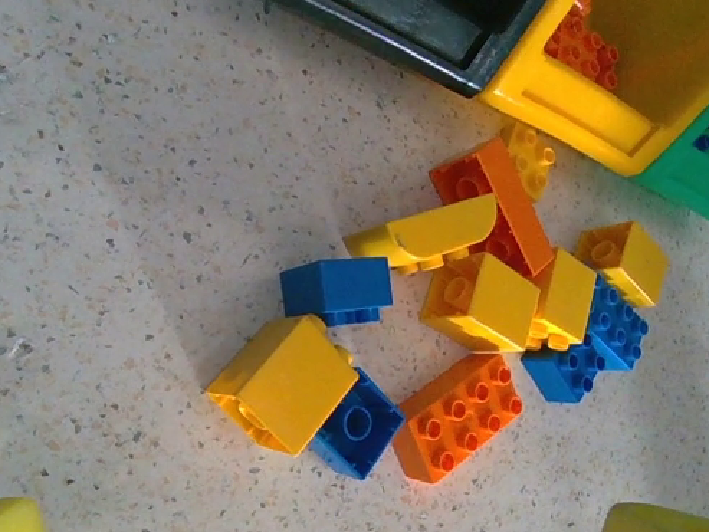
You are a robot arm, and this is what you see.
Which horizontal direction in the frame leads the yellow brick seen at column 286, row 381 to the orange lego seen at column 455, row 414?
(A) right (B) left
A
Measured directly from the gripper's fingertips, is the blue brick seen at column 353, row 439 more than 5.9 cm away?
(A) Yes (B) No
A
